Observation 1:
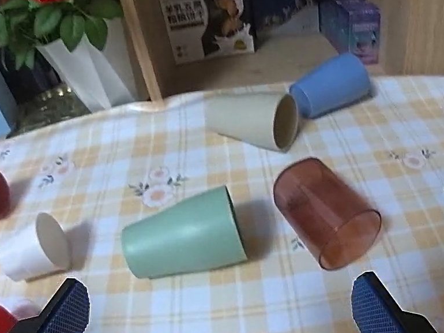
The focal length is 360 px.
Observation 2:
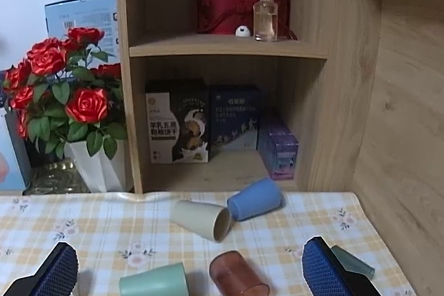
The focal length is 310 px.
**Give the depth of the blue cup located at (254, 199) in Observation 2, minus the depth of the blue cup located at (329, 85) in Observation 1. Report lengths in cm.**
19.5 cm

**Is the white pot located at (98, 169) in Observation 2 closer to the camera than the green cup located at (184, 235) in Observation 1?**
no

